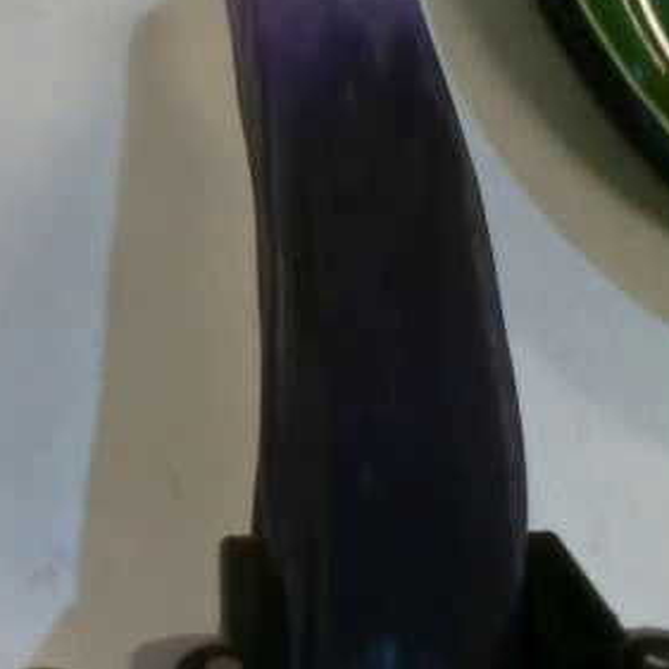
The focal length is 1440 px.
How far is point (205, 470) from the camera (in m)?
0.27
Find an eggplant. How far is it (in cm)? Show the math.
Position in the image: (391, 484)
Opposite edges: (261, 343), (504, 330)
Size in pixels = sqrt((504 - 261)^2 + (343 - 330)^2) = 243 px
Real size ≈ 2.9 cm
Distance = focal length * real size / size in pixels = 1440 * 2.9 / 243 = 17.2 cm
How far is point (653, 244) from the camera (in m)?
0.29
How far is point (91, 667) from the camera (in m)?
0.26
